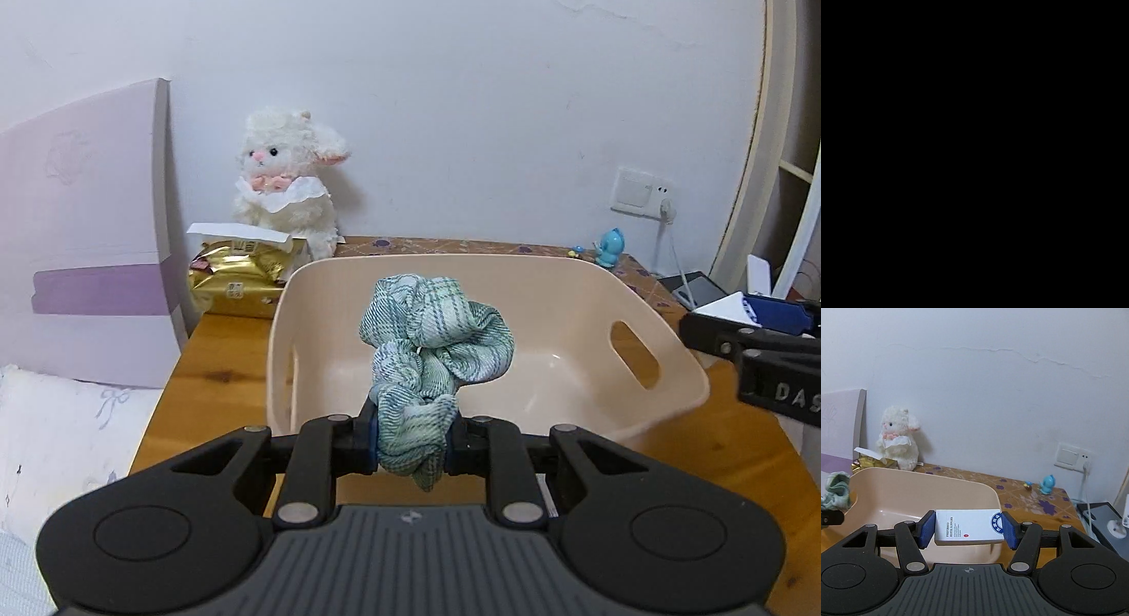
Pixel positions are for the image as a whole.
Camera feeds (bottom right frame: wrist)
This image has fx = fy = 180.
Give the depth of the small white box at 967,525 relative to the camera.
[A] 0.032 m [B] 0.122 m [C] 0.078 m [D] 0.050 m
B
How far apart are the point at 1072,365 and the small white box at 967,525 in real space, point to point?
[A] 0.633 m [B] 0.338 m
A
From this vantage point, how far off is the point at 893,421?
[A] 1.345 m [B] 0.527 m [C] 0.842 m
B
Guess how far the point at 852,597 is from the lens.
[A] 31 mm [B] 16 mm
A
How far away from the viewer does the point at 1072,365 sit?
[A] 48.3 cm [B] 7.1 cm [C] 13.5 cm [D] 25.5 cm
A
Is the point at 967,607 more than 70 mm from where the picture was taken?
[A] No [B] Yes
A
